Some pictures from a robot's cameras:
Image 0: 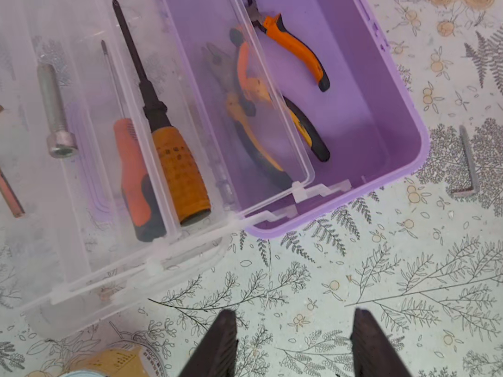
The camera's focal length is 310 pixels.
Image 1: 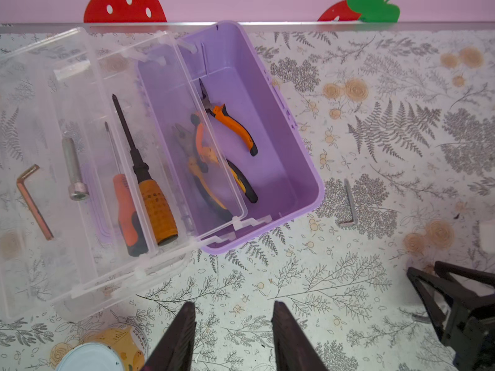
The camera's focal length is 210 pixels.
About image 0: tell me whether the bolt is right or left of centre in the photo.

left

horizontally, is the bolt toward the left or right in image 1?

left

